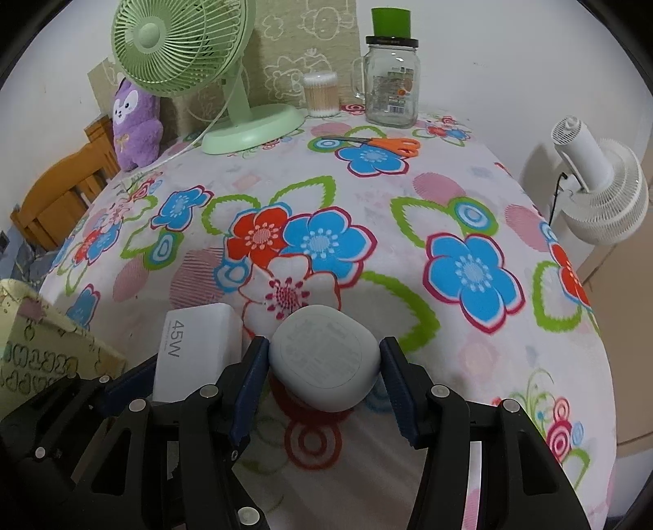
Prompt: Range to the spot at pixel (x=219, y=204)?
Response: The spot at pixel (x=219, y=204) sits about 230 millimeters away.

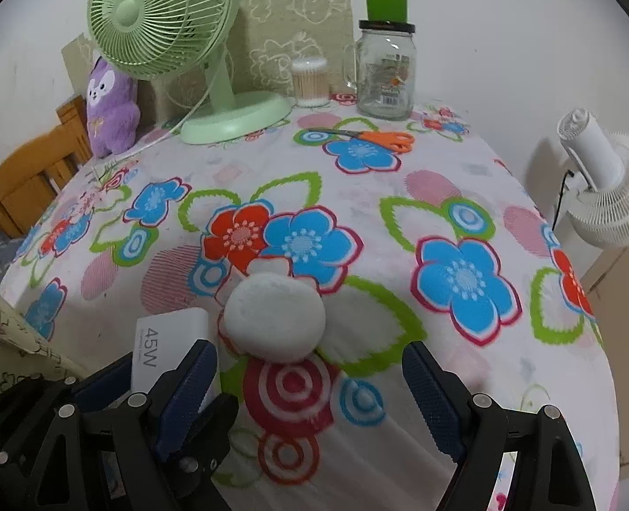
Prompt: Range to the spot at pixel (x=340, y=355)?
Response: The spot at pixel (x=340, y=355) sits about 135 millimeters away.

